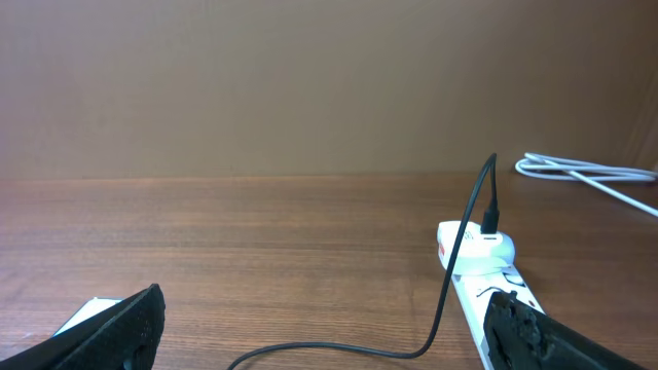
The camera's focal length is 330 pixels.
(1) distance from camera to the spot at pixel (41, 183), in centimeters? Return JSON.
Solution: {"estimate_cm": 66.5}
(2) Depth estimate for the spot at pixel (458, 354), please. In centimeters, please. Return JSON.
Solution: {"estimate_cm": 28.6}
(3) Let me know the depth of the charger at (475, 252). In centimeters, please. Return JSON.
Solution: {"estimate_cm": 32.5}
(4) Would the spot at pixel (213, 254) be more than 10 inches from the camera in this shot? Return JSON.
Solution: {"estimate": true}
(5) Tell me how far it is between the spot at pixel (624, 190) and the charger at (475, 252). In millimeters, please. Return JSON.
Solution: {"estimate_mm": 396}
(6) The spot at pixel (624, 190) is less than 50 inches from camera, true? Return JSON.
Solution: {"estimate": true}
